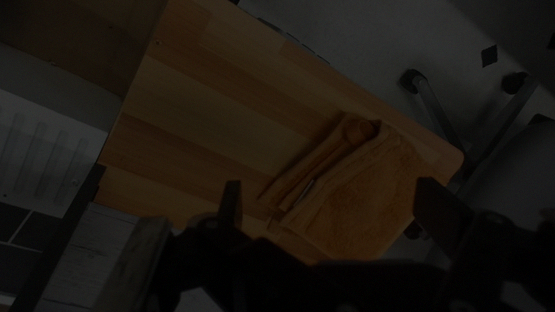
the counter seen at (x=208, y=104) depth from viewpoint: 30.9 cm
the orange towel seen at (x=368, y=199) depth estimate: 38.2 cm
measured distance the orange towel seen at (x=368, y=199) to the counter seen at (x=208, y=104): 21.7 cm
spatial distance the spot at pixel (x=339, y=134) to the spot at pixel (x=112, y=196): 24.9 cm
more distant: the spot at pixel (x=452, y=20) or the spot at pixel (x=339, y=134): the spot at pixel (x=452, y=20)
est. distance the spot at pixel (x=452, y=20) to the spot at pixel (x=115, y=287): 113.4 cm
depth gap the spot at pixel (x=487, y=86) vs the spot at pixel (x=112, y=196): 76.1 cm
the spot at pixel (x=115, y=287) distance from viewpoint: 8.3 cm
